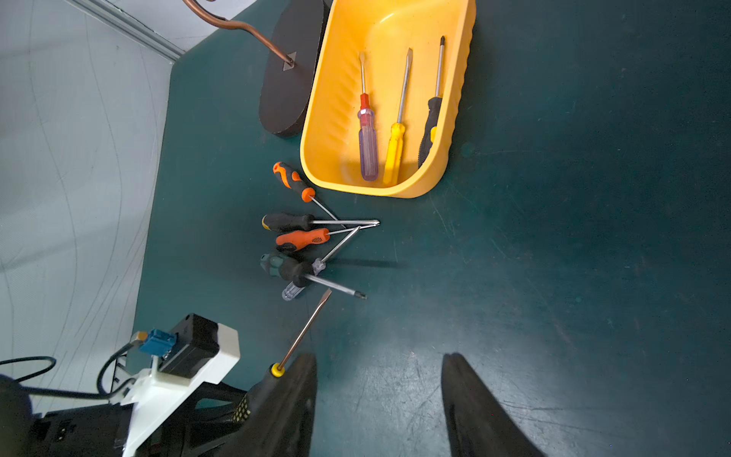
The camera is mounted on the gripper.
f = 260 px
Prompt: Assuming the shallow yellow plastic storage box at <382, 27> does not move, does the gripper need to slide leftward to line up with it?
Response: no

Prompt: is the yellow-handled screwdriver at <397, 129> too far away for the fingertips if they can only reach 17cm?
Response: yes

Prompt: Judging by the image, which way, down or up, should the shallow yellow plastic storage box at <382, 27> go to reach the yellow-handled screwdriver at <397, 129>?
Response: down

